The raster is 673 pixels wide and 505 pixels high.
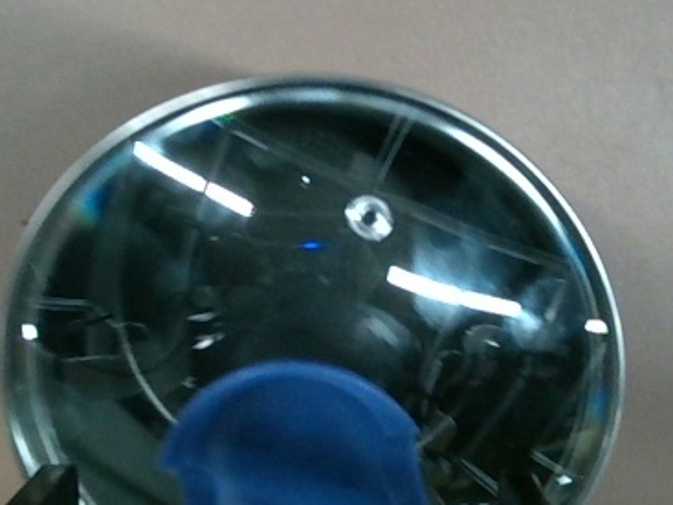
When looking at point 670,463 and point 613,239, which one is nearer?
point 613,239

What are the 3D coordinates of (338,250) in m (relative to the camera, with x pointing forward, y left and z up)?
(0.188, 0.000, 0.001)

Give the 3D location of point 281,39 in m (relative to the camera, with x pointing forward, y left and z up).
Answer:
(0.258, 0.020, 0.078)

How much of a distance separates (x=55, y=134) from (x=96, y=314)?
100 mm

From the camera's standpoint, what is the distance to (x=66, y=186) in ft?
0.599

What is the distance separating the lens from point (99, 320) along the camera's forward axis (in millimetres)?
197

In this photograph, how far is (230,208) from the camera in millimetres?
189

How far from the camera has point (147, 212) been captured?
0.620 feet

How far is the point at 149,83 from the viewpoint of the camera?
0.261 metres

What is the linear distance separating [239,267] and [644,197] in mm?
167

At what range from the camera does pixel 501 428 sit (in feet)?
0.661

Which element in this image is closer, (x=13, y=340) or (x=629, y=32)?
(x=13, y=340)

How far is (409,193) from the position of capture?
188mm

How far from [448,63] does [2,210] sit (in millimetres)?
178

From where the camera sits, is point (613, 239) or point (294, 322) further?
point (613, 239)

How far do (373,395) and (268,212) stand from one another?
6.1 cm

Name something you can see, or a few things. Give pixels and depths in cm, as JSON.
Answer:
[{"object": "blue knob", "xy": [301, 483], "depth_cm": 15.3}]

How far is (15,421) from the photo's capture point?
0.198m
